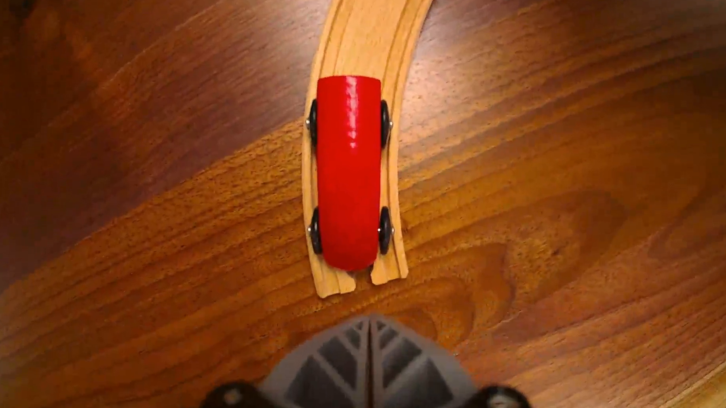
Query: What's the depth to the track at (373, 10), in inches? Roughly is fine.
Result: About 6 in.
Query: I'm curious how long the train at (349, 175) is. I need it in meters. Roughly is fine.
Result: My estimate is 0.07 m.
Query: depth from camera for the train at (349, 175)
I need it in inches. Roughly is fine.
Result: Its depth is about 5 in.
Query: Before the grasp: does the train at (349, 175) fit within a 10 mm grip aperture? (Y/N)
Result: N
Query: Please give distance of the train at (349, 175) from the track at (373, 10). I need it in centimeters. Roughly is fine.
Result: Roughly 7 cm in a straight line.
